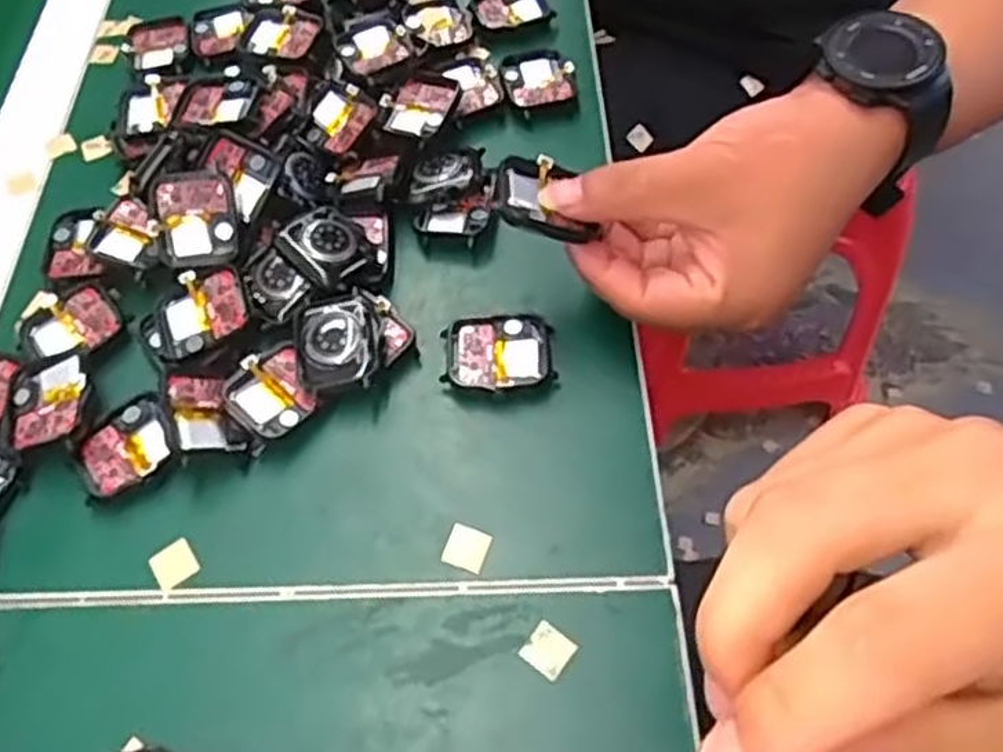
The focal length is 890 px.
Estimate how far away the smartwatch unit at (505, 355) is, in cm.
38.9
